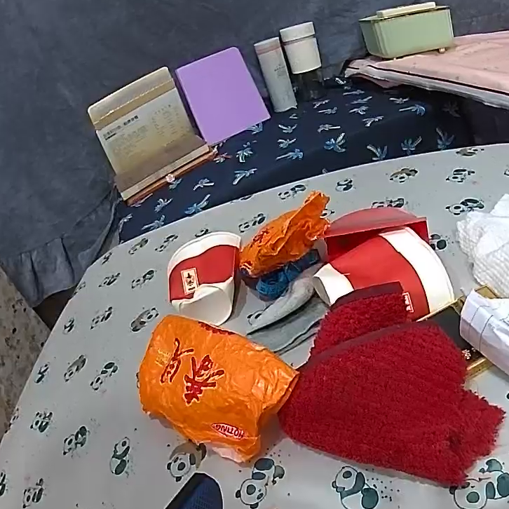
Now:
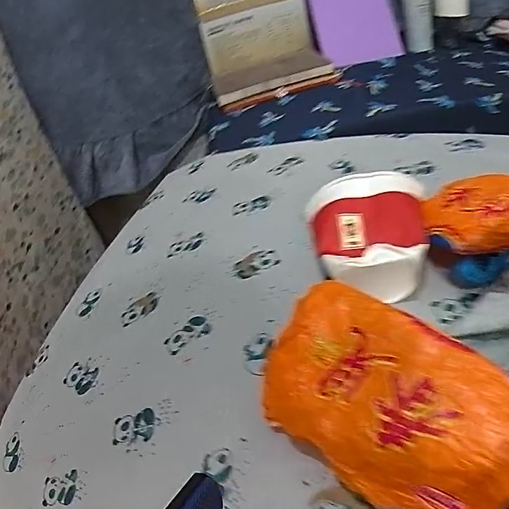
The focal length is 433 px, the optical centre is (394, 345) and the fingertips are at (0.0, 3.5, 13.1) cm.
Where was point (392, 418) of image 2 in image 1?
[191, 383]
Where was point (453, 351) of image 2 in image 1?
[223, 336]
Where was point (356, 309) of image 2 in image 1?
[176, 327]
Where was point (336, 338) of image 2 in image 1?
[168, 347]
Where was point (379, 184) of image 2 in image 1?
[207, 242]
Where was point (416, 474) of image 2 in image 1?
[210, 416]
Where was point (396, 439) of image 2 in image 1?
[194, 395]
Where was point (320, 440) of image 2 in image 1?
[163, 410]
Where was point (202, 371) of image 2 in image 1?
[113, 395]
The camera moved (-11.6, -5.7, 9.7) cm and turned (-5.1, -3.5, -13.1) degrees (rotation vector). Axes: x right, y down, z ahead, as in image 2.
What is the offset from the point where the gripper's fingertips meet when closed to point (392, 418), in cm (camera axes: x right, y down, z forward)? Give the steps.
In image 1: (191, 383)
Lens distortion: too large to triangulate
Estimated depth ≈ 17.5 cm
Right of the camera = (x - centre x) · depth / focal length = (392 - 394) · 17.5 / 433 = -0.1 cm
Down from the camera = (y - centre y) · depth / focal length = (418 - 345) · 17.5 / 433 = 3.0 cm
Offset = (right, down, depth) - fingertips = (-0.1, 3.0, 17.5) - (0.0, 3.5, 13.1) = (-0.1, -0.5, 4.4) cm
Would closing now pinch that exact spot? no
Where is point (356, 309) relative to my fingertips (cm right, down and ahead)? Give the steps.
In image 1: (176, 327)
Lens distortion: too large to triangulate
Estimated depth ≈ 20.2 cm
Right of the camera = (x - centre x) · depth / focal length = (356 - 394) · 20.2 / 433 = -1.8 cm
Down from the camera = (y - centre y) · depth / focal length = (309 - 345) · 20.2 / 433 = -1.7 cm
Offset = (right, down, depth) - fingertips = (-1.8, -1.7, 20.2) - (0.0, 3.5, 13.1) = (-1.8, -5.2, 7.1) cm
Would closing now pinch that exact spot? no
